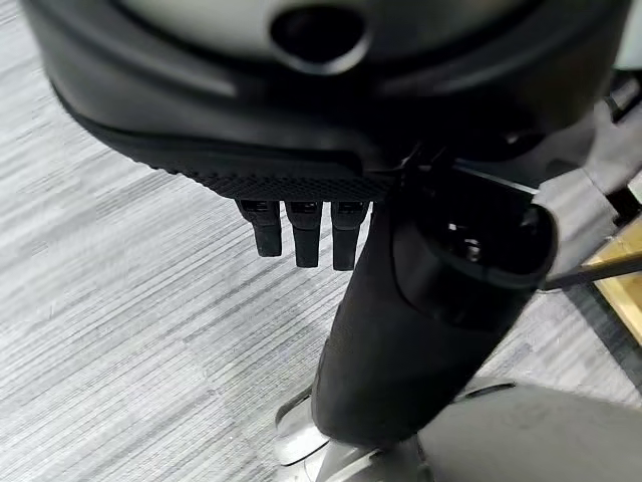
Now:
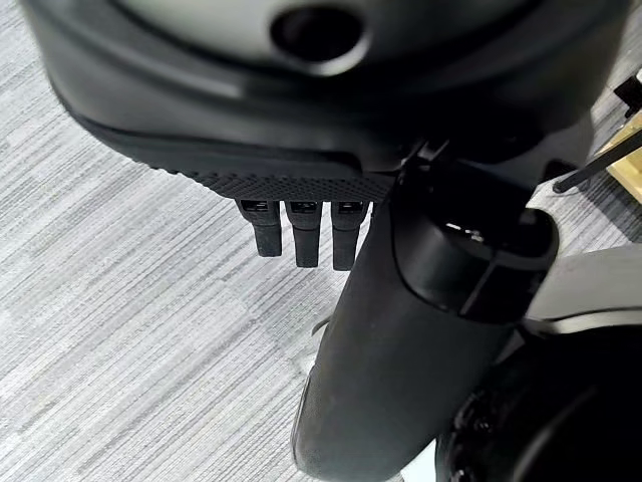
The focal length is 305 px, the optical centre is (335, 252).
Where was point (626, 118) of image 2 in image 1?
[615, 227]
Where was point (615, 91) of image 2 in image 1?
[606, 195]
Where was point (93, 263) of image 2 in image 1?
[38, 305]
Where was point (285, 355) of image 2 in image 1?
[241, 435]
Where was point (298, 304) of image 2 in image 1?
[264, 377]
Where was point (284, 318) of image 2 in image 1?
[246, 392]
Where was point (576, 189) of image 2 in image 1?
[559, 289]
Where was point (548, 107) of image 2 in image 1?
on the gripper
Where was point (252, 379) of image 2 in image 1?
[200, 459]
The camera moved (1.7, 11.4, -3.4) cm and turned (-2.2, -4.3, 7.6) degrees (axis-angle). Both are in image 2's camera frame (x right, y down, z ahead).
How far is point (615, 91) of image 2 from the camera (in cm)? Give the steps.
Match in image 1: (606, 195)
Lens distortion: small
With the camera's turn undone = (606, 195) rotated by (2.2, 4.3, -7.6) degrees = (641, 138)
Shift in y = 138 - 91 = 47 px
Pixels from centre = 138 - 252 = -114 px
Depth = (focal length × move down - pixels from centre × move ahead) / shift = (305 × 11.4 - (-114) × (-3.4)) / 47 = (3477 - 387.6) / 47 = 3089.4 / 47 = 65.7 cm
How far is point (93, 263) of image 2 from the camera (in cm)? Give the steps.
Match in image 1: (38, 305)
Lens distortion: small
With the camera's turn undone = (38, 305) rotated by (2.2, 4.3, -7.6) degrees = (90, 325)
Shift in y = 325 - 263 = 62 px
Pixels from centre = 325 - 252 = 73 px
Depth = (focal length × move down - pixels from centre × move ahead) / shift = (305 × 11.4 - 73 × (-3.4)) / 62 = (3477 - (-248.2)) / 62 = 3725.2 / 62 = 60.1 cm
